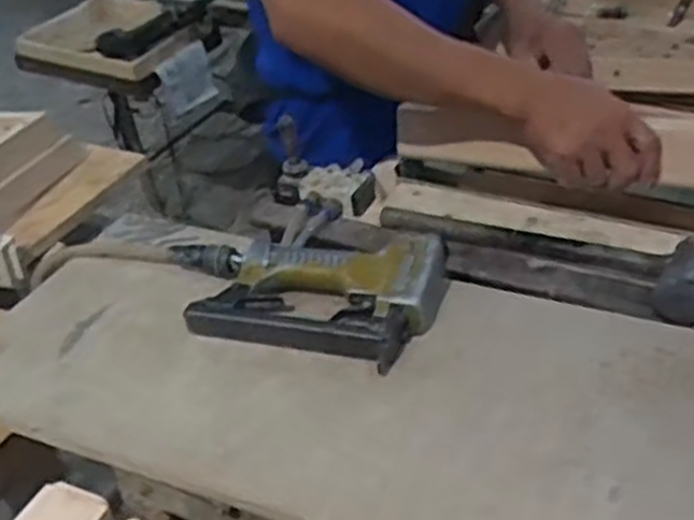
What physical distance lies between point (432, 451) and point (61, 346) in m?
0.34

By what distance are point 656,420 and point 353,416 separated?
0.725ft

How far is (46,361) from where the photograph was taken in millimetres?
707

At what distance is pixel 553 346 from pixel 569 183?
0.27 metres

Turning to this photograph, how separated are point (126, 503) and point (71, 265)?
0.24 metres

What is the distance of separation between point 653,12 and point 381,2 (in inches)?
27.97

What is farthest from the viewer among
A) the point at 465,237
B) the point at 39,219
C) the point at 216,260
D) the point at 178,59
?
the point at 178,59

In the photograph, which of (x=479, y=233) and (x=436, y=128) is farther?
(x=436, y=128)

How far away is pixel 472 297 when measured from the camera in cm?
73.5

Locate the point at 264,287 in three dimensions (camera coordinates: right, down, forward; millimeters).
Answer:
(-71, 24, 731)

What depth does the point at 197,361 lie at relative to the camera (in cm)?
69.0

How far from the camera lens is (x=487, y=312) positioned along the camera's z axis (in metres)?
0.72

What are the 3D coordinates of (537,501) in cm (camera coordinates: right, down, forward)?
(12.7, 16.0, 55.2)

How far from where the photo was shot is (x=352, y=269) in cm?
71.3

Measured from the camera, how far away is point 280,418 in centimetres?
62.4

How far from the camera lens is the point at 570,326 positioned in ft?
2.28

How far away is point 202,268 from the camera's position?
78.0cm

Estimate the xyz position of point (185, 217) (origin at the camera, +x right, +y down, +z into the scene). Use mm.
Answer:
(-544, -142, 2898)

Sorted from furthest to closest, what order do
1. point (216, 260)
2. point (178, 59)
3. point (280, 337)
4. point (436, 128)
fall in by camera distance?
point (178, 59), point (436, 128), point (216, 260), point (280, 337)

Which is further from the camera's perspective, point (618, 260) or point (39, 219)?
point (39, 219)

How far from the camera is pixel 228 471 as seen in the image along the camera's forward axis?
586 millimetres

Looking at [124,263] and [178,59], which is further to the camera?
[178,59]

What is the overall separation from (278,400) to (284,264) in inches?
5.46
